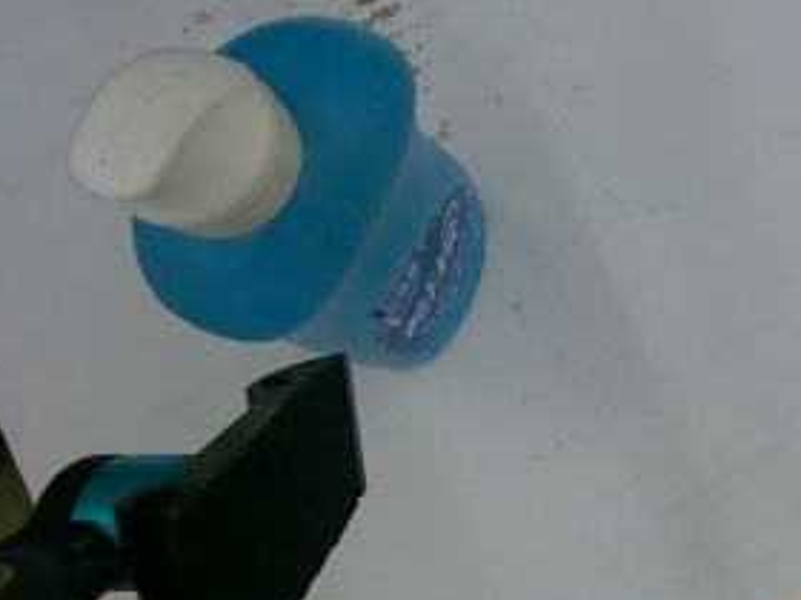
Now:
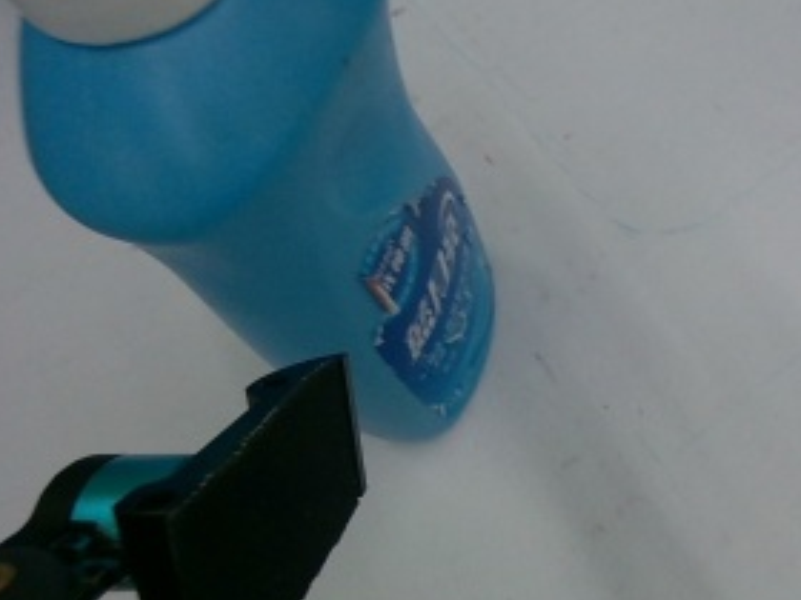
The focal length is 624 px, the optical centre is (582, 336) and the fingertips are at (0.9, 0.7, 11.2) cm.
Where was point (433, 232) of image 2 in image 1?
[435, 248]
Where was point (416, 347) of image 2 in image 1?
[411, 329]
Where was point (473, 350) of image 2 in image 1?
[459, 305]
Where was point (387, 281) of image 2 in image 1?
[394, 307]
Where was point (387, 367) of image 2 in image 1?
[388, 352]
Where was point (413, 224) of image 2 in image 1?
[418, 257]
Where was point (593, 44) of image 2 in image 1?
out of view
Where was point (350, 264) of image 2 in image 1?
[367, 310]
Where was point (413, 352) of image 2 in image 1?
[409, 334]
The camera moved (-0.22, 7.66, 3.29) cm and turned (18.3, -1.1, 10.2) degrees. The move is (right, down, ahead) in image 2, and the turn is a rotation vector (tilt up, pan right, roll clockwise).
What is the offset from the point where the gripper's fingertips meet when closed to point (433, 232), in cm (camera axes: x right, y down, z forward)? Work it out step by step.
Match in image 1: (435, 248)
Lens distortion: small
With the camera's turn undone = (435, 248) rotated by (-18.3, 1.1, -10.2) degrees = (450, 475)
Shift in y = 475 - 232 = 243 px
Pixels from centre = 475 - 336 = 139 px
Depth = (focal length * move down - pixels from centre * move ahead) / shift = (624 * 7.66 - 139 * 3.29) / 243 = (4779.84 - 457.31) / 243 = 4322.53 / 243 = 17.8 cm
Right of the camera = (x - centre x) * depth / focal length = (433 - 582) * 17.8 / 624 = -4.3 cm
Down from the camera = (y - centre y) * depth / focal length = (232 - 336) * 17.8 / 624 = -3.0 cm
From the fingertips = (right, down, depth) - fingertips = (-4.3, -3.0, 17.8) - (0.9, 0.7, 11.2) = (-5.2, -3.7, 6.6) cm
Would the fingertips close on that exact spot? no
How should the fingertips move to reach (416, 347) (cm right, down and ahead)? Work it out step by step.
Match in image 1: (411, 329)
Lens distortion: small
With the camera's turn undone = (411, 329) rotated by (-18.3, 1.1, -10.2) degrees = (434, 565)
Shift in y = 565 - 347 = 218 px
Pixels from centre = 565 - 336 = 229 px
Depth = (focal length * move down - pixels from centre * move ahead) / shift = (624 * 7.66 - 229 * 3.29) / 218 = (4779.84 - 753.41) / 218 = 4026.43 / 218 = 18.5 cm
Right of the camera = (x - centre x) * depth / focal length = (416 - 582) * 18.5 / 624 = -4.9 cm
Down from the camera = (y - centre y) * depth / focal length = (347 - 336) * 18.5 / 624 = 0.3 cm
From the fingertips = (right, down, depth) - fingertips = (-4.9, 0.3, 18.5) - (0.9, 0.7, 11.2) = (-5.8, -0.4, 7.3) cm
Would the fingertips close on that exact spot? no
